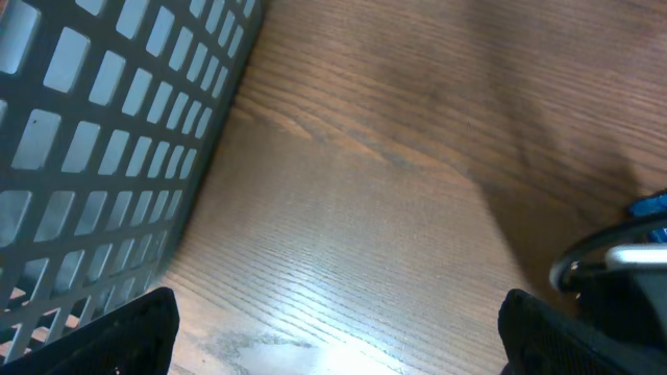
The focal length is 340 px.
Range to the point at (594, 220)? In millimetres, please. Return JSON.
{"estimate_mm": 286}
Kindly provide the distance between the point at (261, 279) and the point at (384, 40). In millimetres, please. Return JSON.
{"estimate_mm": 254}
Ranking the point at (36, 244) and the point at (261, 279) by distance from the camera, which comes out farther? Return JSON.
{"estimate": "point at (261, 279)"}
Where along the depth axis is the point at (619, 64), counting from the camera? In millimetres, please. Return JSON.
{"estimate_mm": 288}
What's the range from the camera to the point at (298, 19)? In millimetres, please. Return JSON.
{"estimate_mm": 328}
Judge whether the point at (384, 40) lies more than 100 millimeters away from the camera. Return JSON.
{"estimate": true}
